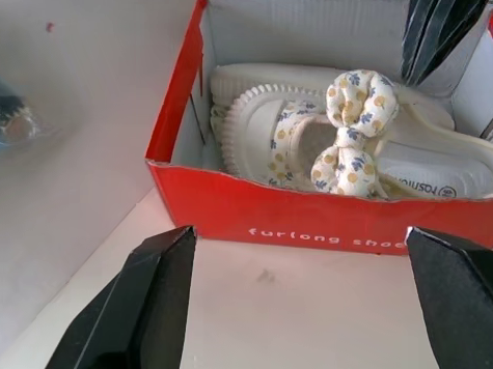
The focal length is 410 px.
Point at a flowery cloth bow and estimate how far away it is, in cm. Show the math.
Pixel: (362, 103)
Edges: (347, 194), (364, 71)
Size in pixels = √((364 − 347)² + (194 − 71)²) = 124 px
True size ≈ 5.9 cm
Distance = focal length × true size ÷ size in pixels = 410 × 5.9 ÷ 124 = 19.5 cm
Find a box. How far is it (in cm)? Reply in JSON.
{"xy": [336, 28], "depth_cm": 27.0}
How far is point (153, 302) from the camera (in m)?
0.068
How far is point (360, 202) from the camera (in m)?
0.193
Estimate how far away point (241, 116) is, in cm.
25.0
